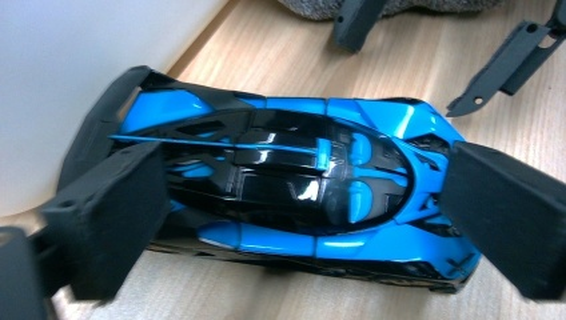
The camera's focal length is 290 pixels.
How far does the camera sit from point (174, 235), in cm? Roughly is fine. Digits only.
9
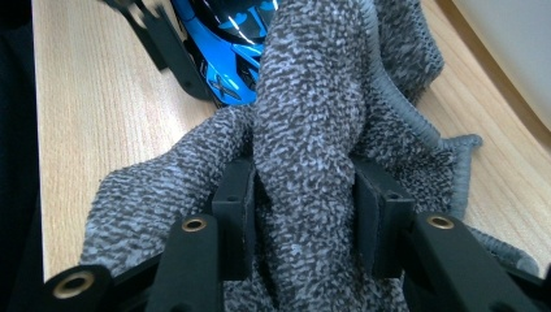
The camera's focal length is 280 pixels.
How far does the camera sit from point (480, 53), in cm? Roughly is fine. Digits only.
13
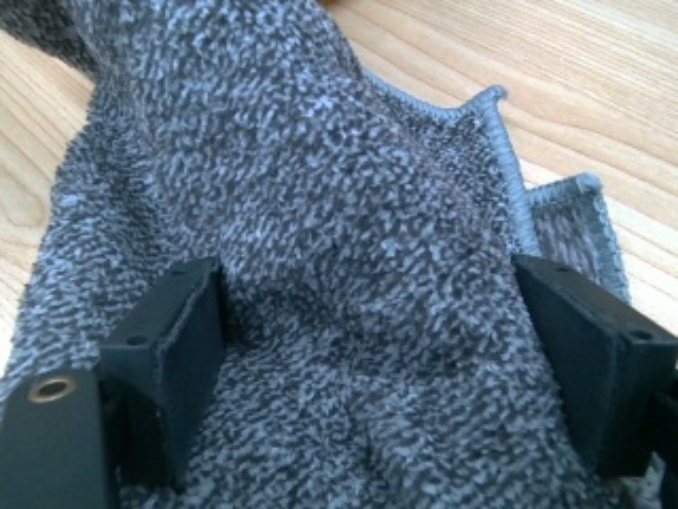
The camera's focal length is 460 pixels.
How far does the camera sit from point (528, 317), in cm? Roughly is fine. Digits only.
8
